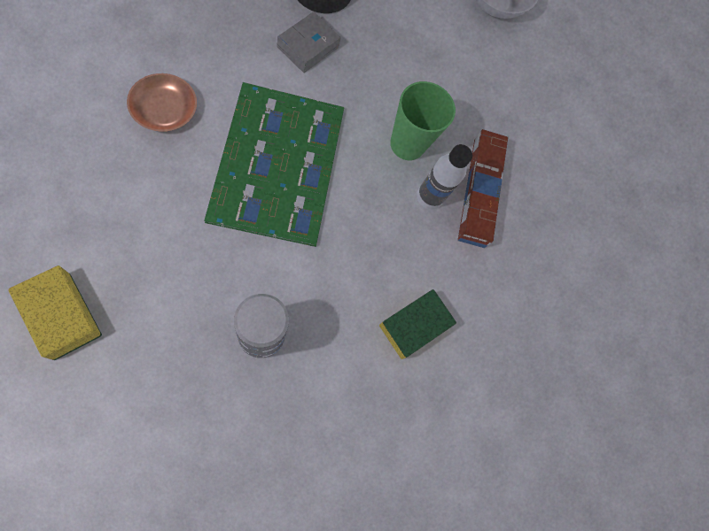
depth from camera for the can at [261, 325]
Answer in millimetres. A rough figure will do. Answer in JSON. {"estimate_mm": 624}
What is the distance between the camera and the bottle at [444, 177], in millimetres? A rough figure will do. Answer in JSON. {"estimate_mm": 745}
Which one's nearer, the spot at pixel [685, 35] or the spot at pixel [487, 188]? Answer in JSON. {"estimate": "spot at pixel [487, 188]"}
